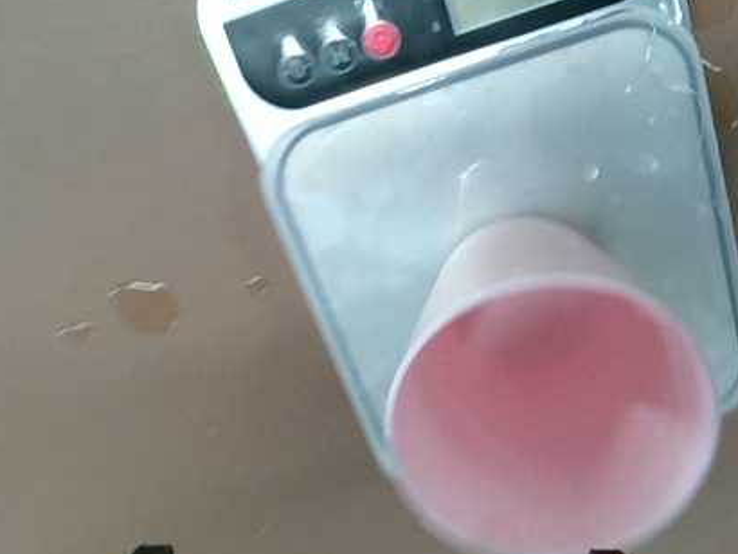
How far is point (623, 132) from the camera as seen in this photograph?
0.21 metres

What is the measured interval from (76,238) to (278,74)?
0.363 feet

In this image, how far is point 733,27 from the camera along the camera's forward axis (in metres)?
0.23

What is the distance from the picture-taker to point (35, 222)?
0.28 meters

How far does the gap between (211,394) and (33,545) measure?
0.427 ft

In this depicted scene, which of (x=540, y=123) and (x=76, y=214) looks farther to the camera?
(x=76, y=214)

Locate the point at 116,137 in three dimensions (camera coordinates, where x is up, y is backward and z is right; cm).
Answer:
(5.1, -26.8, -9.3)

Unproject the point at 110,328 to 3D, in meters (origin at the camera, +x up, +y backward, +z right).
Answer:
(-0.021, -0.297, -0.106)

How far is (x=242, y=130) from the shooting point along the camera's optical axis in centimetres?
26.2

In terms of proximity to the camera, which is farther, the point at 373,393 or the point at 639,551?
the point at 639,551

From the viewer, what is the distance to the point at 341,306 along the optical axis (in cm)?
24.7

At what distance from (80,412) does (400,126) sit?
0.20m

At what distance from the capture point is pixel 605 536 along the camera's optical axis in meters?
0.17

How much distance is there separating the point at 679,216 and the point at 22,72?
236mm

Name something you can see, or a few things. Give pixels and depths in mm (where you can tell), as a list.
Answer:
- scale (333,213): 235 mm
- pink cup (555,411)

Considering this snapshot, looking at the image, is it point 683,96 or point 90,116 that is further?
point 90,116

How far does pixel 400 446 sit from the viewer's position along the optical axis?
0.526 ft

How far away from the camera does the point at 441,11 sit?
22.2 centimetres
